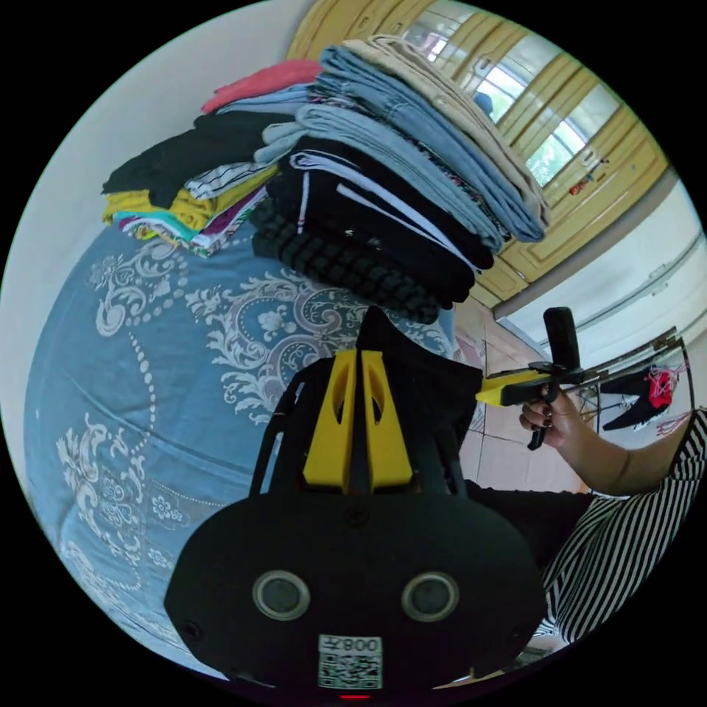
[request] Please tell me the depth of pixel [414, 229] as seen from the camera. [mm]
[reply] Approximately 315 mm.
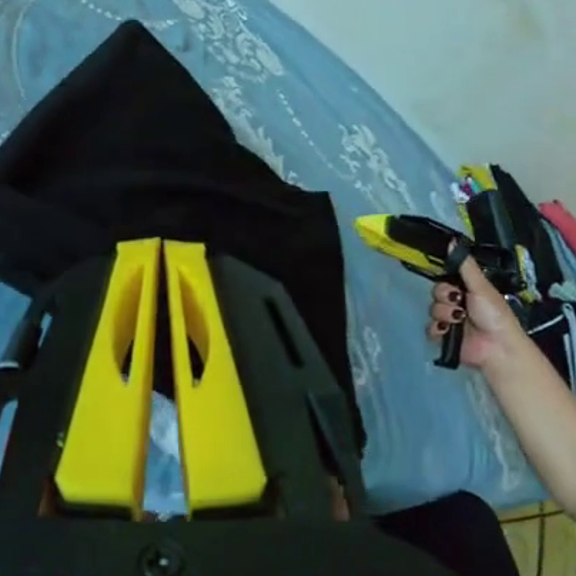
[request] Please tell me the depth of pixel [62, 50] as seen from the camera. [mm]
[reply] Approximately 407 mm.
